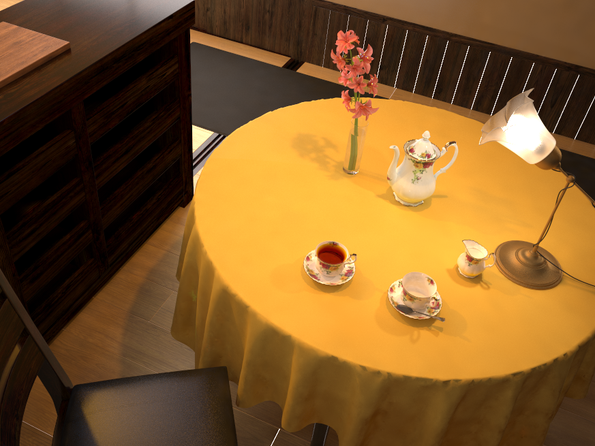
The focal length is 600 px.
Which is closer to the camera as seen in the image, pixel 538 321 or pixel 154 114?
pixel 538 321

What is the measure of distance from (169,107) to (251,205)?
789mm

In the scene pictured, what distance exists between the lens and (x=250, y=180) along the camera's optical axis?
1934 millimetres

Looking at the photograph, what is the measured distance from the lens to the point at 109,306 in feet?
7.78

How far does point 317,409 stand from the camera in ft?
5.27

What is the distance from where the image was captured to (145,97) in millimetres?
2220

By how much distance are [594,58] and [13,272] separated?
3113 mm

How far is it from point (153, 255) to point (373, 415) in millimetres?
1400

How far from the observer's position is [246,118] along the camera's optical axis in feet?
11.4

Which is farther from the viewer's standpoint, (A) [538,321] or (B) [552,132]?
(B) [552,132]

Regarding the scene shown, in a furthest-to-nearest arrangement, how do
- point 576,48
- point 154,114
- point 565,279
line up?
point 576,48 > point 154,114 > point 565,279

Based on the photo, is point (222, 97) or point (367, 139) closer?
point (367, 139)

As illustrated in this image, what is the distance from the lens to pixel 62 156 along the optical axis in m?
1.89

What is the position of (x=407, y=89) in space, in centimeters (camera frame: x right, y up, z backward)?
(71, 86, -390)

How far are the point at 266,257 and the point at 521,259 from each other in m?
0.73

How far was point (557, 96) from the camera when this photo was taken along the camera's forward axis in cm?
354

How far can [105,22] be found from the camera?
206 cm

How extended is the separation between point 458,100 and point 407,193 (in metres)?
2.17

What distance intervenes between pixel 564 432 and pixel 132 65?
1.98m

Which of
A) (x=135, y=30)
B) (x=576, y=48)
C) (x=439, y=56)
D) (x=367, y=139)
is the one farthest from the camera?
(x=439, y=56)

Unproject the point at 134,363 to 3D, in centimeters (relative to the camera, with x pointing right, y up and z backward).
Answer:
(-59, -51, -219)

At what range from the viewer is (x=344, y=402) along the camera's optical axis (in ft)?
5.07

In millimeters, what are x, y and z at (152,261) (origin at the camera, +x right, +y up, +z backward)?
(-622, -163, -2577)
